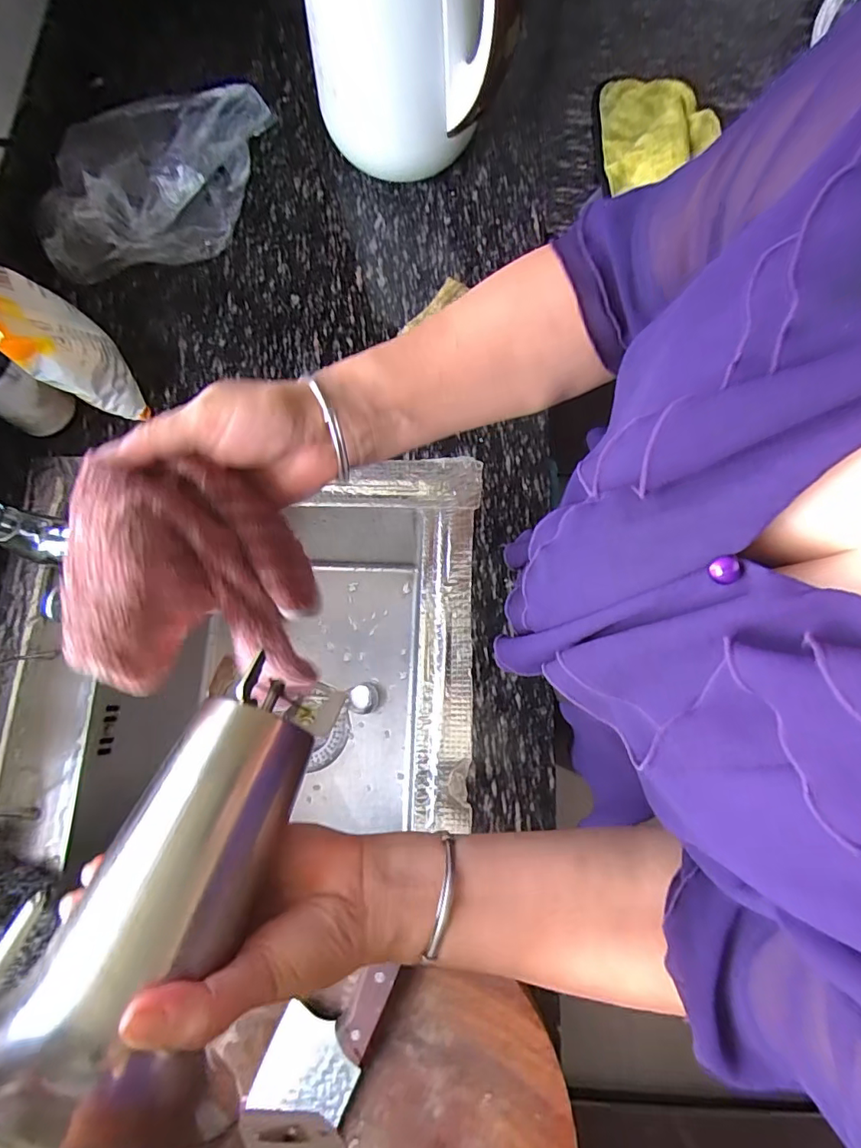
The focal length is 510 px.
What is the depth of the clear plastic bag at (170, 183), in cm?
56.5
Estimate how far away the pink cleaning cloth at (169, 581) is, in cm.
30.5
